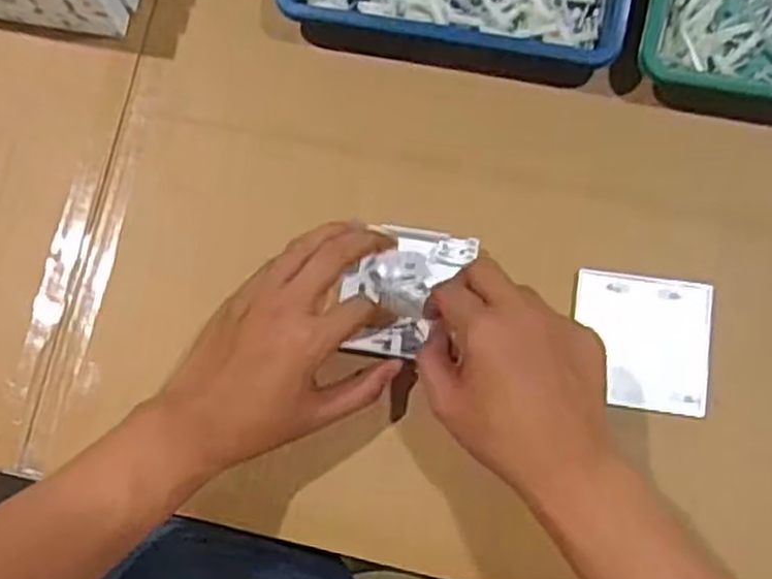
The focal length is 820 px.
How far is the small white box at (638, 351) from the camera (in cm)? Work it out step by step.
Opposite edges: (643, 275), (643, 410)
True span ≈ 8.8 cm
Span in pixels = 410 − 275 = 135 px
Depth = focal length × true span / span in pixels = 820 × 8.8 / 135 = 53.5 cm
